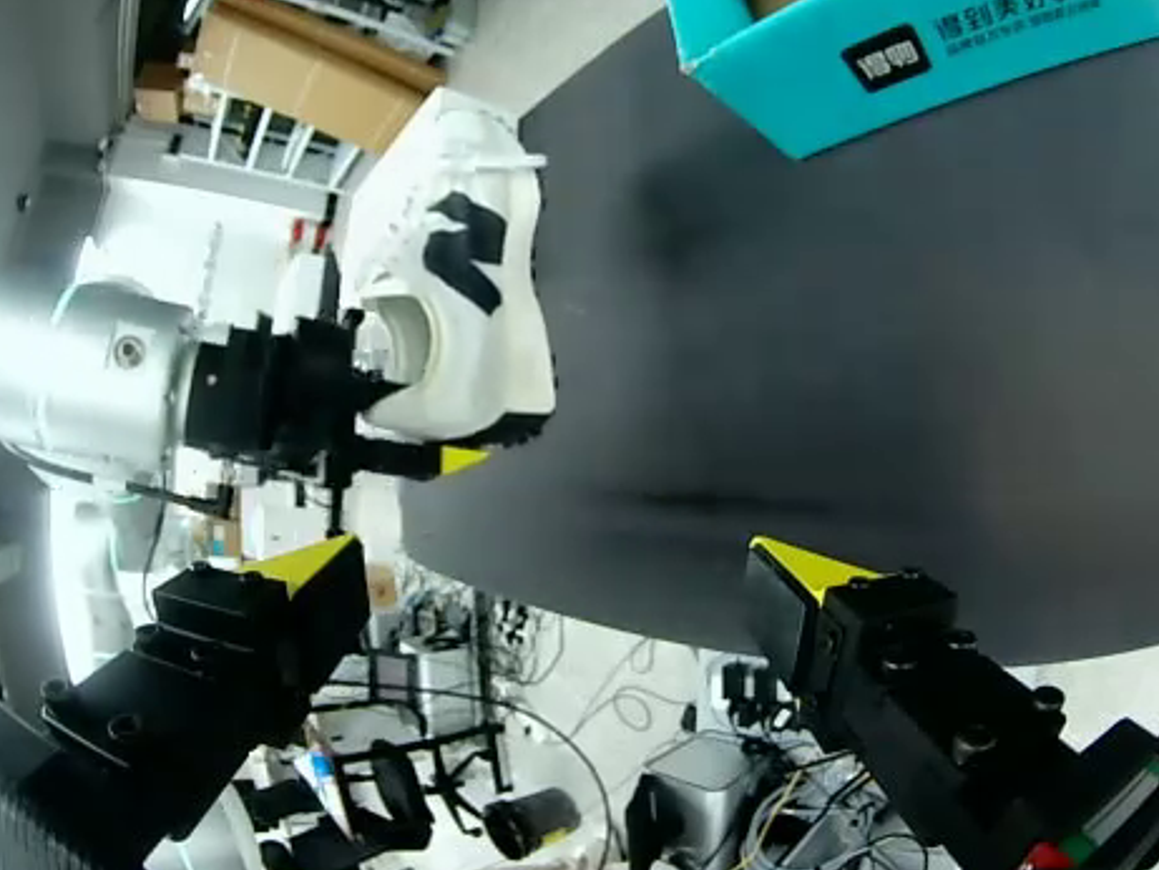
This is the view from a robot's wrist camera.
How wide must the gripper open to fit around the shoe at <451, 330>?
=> 4.6in
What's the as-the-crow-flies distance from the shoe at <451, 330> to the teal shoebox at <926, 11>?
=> 14.7in
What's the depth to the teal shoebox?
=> 8.4in
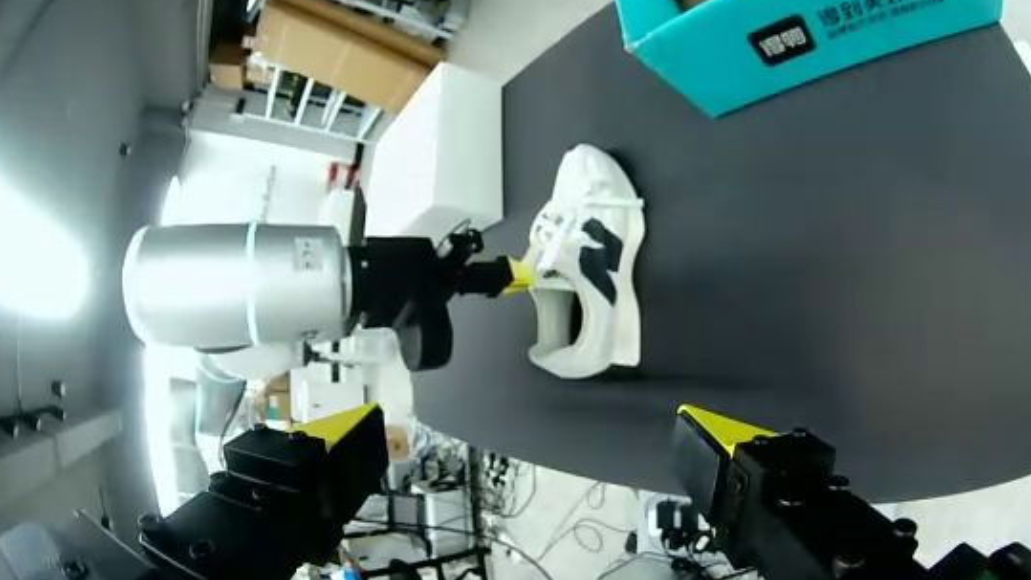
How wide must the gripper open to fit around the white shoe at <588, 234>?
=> 5.0in
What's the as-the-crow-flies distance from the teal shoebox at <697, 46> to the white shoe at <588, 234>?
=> 9.1in
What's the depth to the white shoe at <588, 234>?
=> 17.4in
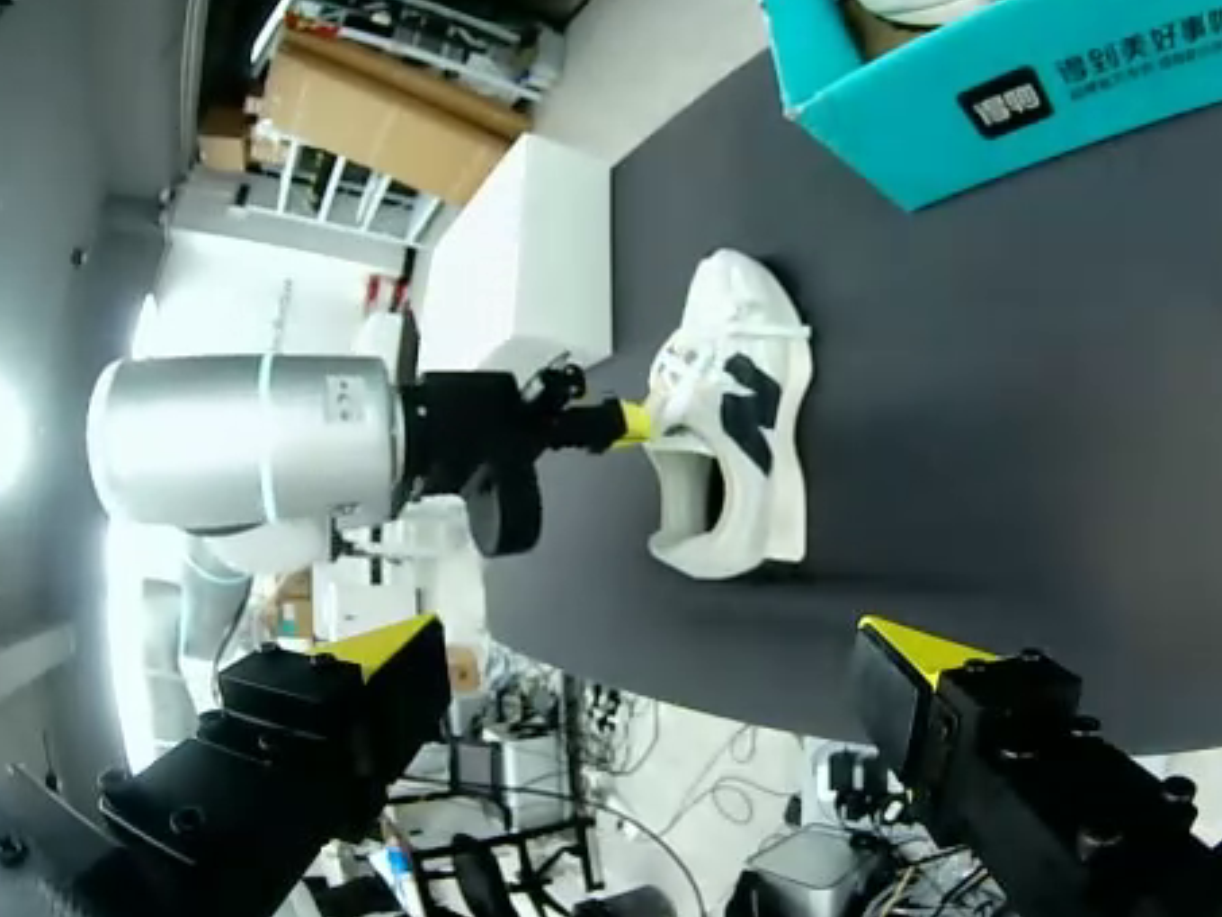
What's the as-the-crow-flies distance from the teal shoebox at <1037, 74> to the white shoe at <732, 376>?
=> 12.5in
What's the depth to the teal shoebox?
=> 9.1in
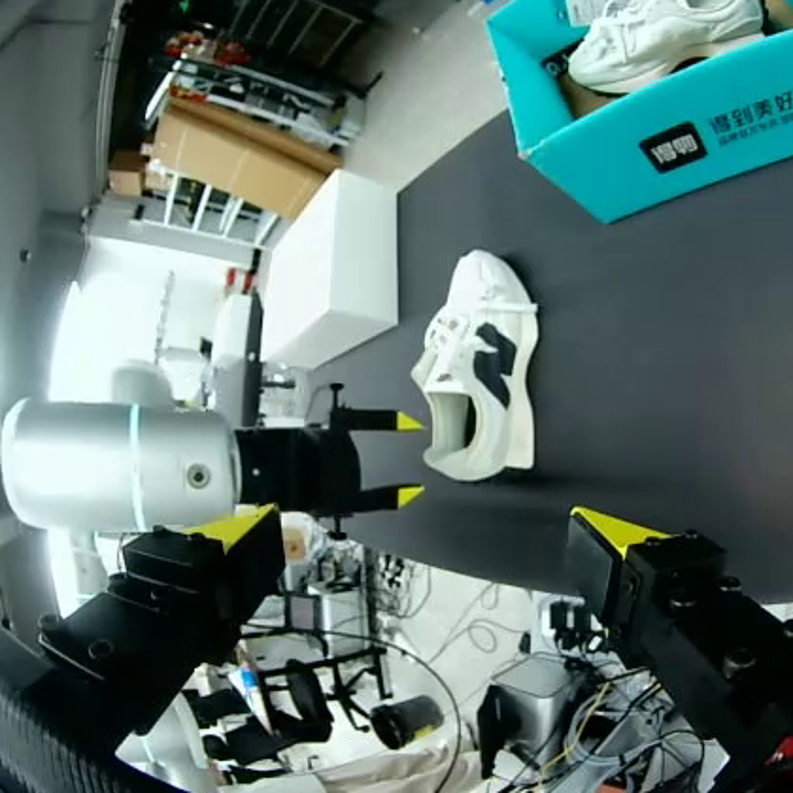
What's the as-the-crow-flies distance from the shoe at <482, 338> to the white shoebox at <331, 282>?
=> 12.1in
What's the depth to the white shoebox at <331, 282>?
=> 24.8in
